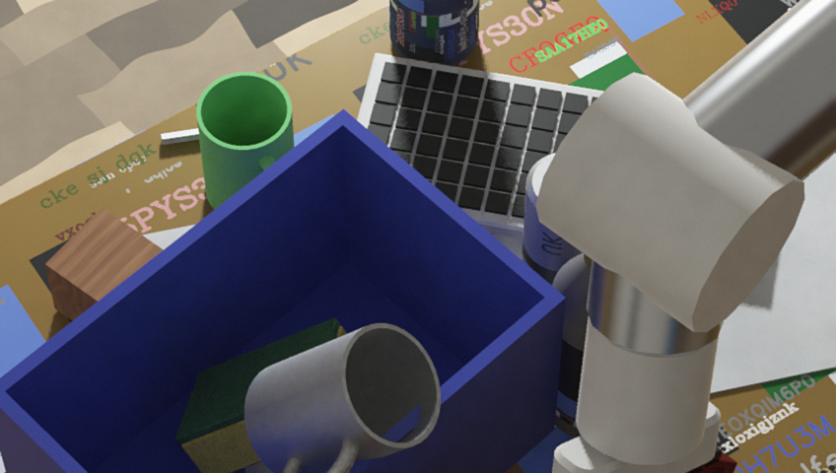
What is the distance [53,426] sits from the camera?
1.730m

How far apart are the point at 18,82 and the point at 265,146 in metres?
0.987

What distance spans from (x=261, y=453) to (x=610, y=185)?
0.381 metres

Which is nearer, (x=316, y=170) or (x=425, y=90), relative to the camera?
(x=316, y=170)

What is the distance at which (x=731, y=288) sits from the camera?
1.390 meters

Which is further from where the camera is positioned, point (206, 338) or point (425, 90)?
point (425, 90)

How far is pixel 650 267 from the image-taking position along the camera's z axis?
136.4cm

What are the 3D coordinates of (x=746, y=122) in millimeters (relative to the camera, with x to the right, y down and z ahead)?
(165, -57, 1374)

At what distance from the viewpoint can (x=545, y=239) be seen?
179.5 cm

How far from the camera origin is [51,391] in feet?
5.573

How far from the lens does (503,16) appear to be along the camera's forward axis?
2.022 m

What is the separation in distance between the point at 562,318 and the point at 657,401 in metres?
0.288

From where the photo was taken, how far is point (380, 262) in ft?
6.092

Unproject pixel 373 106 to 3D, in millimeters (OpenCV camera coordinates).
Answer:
(-32, -93, 1955)

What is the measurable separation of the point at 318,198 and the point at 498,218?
161mm

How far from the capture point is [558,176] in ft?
4.522

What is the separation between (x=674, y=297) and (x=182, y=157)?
0.667m

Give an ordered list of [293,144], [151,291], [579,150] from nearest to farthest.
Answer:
[579,150], [151,291], [293,144]

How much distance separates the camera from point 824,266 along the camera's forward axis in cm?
190.2

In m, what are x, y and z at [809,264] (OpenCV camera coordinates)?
(0.273, 0.020, 1.902)

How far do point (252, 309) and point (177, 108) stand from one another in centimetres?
95.3

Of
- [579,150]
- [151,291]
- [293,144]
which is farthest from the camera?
[293,144]

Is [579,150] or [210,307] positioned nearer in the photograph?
[579,150]
